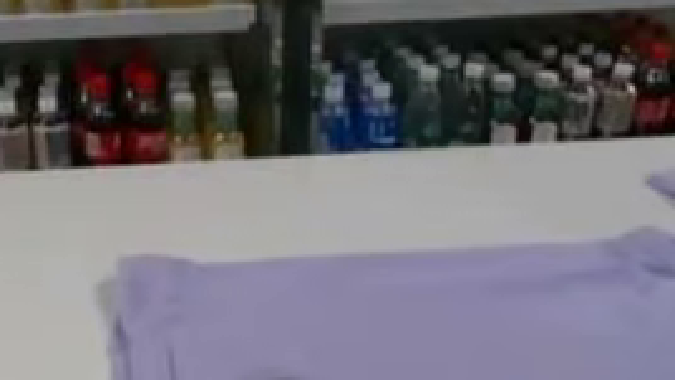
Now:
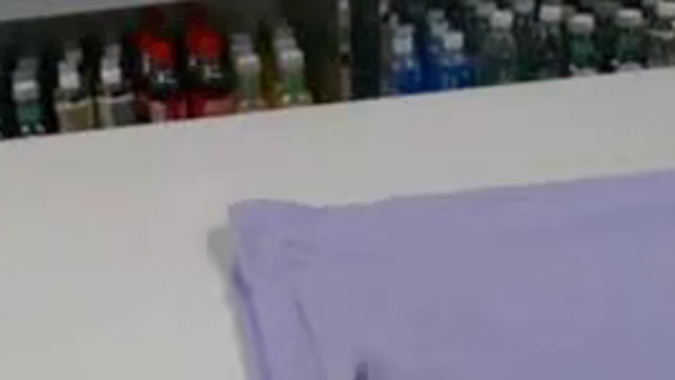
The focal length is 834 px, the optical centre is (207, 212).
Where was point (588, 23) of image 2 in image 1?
[509, 82]
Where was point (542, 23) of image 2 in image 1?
[466, 80]
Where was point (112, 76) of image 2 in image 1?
[48, 105]
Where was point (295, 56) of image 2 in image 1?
[230, 97]
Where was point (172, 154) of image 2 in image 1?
[78, 201]
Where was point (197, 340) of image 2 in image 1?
out of view
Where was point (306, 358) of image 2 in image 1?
out of view
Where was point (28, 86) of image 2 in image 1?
out of view
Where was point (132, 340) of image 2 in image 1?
out of view
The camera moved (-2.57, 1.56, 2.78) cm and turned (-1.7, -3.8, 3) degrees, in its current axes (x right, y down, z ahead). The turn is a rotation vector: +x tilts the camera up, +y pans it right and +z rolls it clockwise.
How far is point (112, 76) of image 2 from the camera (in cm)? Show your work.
Same point in image 1: (48, 105)
Lens distortion: small
Corrected for the turn = (48, 105) rotated by (1.7, 3.8, -3) degrees = (98, 88)
Shift in x = 98 - 112 = -14 px
Pixels from centre = 98 - 207 = -109 px
Depth = (focal length · move right - pixels from centre · move ahead) / shift = (834 · (-2.57) - (-109) · 2.78) / (-14) = (-2143.38 - (-303.02)) / (-14) = -1840.36 / (-14) = 131.5 cm
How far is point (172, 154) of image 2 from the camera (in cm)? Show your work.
Same point in image 1: (78, 201)
Lens distortion: small
Corrected for the turn = (78, 201) rotated by (1.7, 3.8, -3) degrees = (133, 182)
Shift in x = 133 - 172 = -39 px
Pixels from centre = 133 - 207 = -74 px
Depth = (focal length · move right - pixels from centre · move ahead) / shift = (834 · (-2.57) - (-74) · 2.78) / (-39) = (-2143.38 - (-205.72)) / (-39) = -1937.66 / (-39) = 49.7 cm
